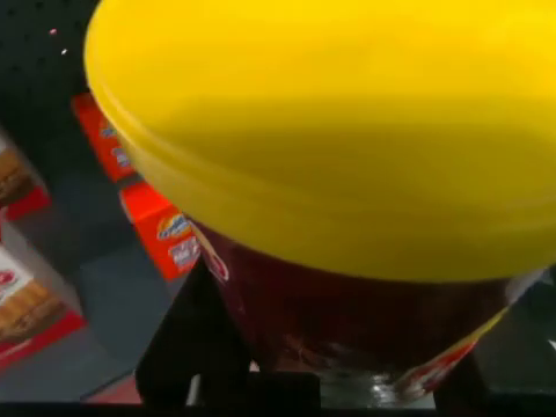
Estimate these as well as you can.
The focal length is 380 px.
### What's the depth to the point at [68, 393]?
31.3 cm

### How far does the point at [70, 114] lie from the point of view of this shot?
44.2 cm

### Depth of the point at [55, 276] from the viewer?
34.2 cm

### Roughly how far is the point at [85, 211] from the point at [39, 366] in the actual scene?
16.6 cm

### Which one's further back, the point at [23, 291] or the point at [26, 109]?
the point at [26, 109]

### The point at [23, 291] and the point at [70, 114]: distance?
23.0 cm

